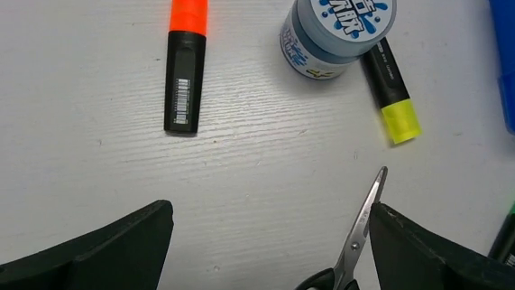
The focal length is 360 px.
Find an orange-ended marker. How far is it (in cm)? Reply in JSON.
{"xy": [187, 31], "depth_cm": 25.3}
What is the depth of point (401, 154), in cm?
30.5
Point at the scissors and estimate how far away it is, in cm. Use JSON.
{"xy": [335, 284], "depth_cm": 28.0}
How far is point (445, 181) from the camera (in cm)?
31.2
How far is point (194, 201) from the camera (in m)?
0.264
